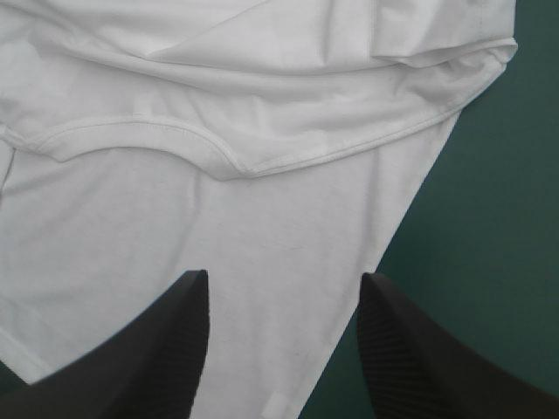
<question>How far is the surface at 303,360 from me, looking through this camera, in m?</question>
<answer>The depth is 0.300 m.</answer>
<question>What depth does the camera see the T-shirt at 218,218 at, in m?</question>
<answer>Maybe 0.314 m.</answer>
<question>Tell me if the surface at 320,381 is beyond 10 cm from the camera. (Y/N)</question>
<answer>Y</answer>
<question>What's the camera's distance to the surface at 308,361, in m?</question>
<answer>Estimated at 0.299 m.</answer>
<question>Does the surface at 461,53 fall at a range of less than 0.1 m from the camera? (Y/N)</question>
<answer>N</answer>
